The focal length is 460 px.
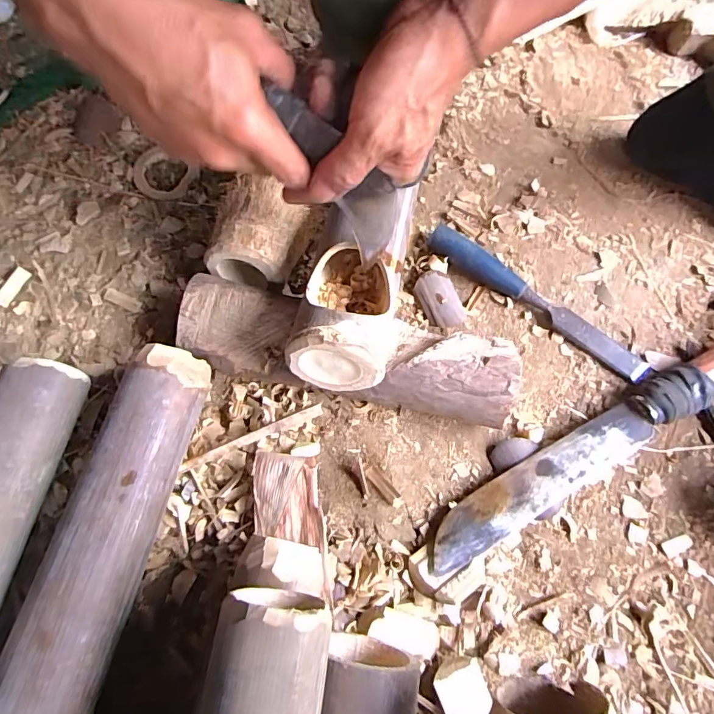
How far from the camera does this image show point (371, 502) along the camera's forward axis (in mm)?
366

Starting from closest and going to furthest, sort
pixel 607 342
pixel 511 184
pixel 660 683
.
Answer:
pixel 660 683 → pixel 607 342 → pixel 511 184

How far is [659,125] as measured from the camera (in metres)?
0.501

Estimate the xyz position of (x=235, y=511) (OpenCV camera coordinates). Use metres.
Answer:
(-0.095, 0.120, 0.361)

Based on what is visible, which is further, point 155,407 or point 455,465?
point 455,465

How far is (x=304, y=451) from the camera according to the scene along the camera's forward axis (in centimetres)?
38.4

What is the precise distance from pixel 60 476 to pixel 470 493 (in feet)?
1.043

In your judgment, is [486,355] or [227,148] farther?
[486,355]

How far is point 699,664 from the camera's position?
1.077 ft

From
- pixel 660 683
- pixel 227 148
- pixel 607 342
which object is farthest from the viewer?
pixel 607 342

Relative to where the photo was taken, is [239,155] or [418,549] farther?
[418,549]

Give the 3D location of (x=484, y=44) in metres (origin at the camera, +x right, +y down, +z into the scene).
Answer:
(0.064, -0.158, 0.234)

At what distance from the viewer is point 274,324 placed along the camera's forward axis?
36.8cm

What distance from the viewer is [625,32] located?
1.975 ft

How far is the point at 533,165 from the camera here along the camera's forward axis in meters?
0.515

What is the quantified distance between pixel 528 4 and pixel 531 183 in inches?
11.05

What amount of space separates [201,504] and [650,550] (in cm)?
34.9

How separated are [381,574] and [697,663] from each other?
232 mm

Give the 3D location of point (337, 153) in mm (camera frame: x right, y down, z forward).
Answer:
(-11, -118, 270)

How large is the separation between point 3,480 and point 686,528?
0.498m

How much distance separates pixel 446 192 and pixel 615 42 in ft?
1.147

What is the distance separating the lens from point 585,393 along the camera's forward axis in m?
0.404

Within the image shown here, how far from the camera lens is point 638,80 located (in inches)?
22.51
